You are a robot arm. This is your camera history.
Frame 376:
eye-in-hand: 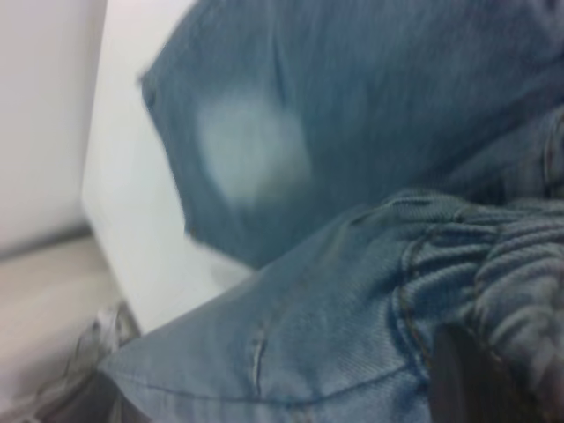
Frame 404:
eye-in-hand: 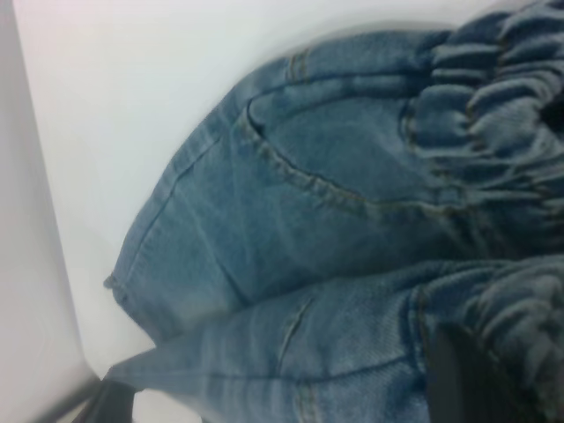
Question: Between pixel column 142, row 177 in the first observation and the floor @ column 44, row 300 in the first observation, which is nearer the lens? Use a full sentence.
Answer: The nearer to the camera, of the floor @ column 44, row 300 in the first observation and pixel column 142, row 177 in the first observation, is pixel column 142, row 177 in the first observation.

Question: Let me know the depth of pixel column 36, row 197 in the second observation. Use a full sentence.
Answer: The range from the camera to pixel column 36, row 197 in the second observation is 58.2 cm.

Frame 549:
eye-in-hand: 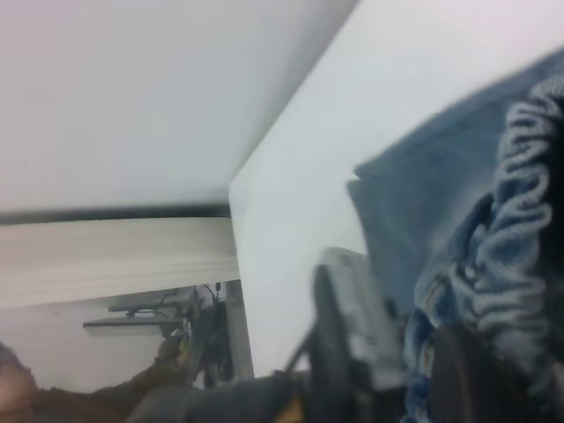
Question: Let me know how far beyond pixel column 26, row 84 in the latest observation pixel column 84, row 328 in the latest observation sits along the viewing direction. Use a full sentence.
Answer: From the viewpoint, pixel column 84, row 328 in the latest observation is farther than pixel column 26, row 84 in the latest observation by approximately 158.4 cm.

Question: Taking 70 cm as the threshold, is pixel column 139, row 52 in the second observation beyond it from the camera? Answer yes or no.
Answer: no

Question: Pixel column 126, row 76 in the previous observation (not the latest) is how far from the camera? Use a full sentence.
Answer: The distance from the camera to pixel column 126, row 76 in the previous observation (not the latest) comes out to 32.9 cm.

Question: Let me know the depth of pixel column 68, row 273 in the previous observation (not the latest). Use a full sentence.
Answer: Seen from the camera, pixel column 68, row 273 in the previous observation (not the latest) lies at a depth of 72.5 cm.

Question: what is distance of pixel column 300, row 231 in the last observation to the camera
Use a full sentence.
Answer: The distance from the camera to pixel column 300, row 231 in the last observation comes out to 70.8 cm.

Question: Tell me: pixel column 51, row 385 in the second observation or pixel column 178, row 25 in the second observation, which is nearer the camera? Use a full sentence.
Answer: Of the two, pixel column 51, row 385 in the second observation and pixel column 178, row 25 in the second observation, the one nearest the camera is pixel column 178, row 25 in the second observation.

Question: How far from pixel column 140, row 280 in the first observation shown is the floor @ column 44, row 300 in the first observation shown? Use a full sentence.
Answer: Measured point to point, the floor @ column 44, row 300 in the first observation shown and pixel column 140, row 280 in the first observation shown are 27.8 cm apart.

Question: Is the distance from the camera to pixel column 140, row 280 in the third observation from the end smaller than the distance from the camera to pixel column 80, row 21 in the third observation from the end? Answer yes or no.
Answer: no

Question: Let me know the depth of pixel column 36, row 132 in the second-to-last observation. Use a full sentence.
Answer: The distance from the camera to pixel column 36, row 132 in the second-to-last observation is 51.1 cm.

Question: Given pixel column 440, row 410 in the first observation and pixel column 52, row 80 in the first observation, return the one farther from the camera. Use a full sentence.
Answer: Seen from the camera, of pixel column 440, row 410 in the first observation and pixel column 52, row 80 in the first observation the further one is pixel column 52, row 80 in the first observation.

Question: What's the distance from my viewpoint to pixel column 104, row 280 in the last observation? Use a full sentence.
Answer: Pixel column 104, row 280 in the last observation appears at a camera distance of 102.0 cm.

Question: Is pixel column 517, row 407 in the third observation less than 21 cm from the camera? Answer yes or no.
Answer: yes

